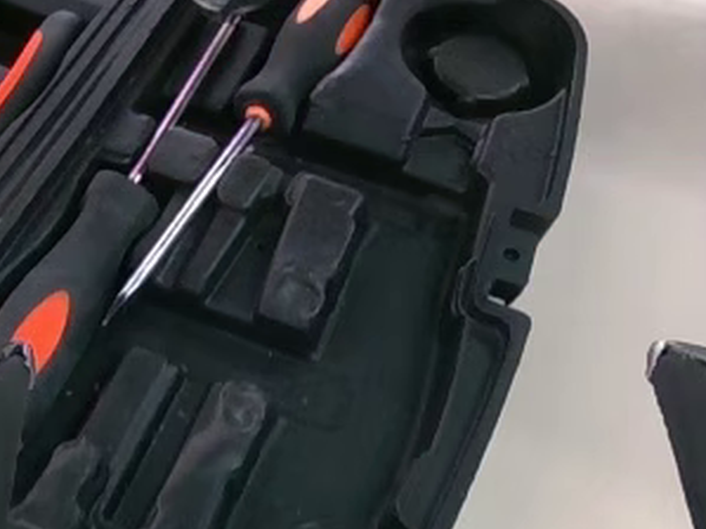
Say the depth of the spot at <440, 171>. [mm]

Somewhere near 305 mm.

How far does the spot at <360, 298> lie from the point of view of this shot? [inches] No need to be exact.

About 11 in from the camera.

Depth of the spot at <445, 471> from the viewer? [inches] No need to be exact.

I'd estimate 9 in.

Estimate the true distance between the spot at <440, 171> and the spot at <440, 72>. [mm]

Close to 42 mm.

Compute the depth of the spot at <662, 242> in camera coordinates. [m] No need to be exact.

Roughly 0.32 m from the viewpoint.

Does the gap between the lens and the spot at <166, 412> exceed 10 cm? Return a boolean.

True

